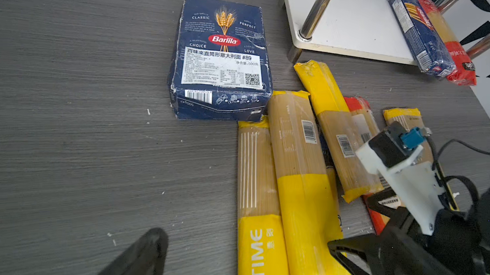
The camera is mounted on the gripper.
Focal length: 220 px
(1) gripper has to go right for the wide navy Barilla box at pixel x=219, y=80?
(A) Yes (B) No
Solution: B
(2) how far do I still have to push forward to be even with the wide navy Barilla box at pixel x=219, y=80
(A) 25.0 centimetres (B) 16.5 centimetres (C) 37.8 centimetres
Solution: A
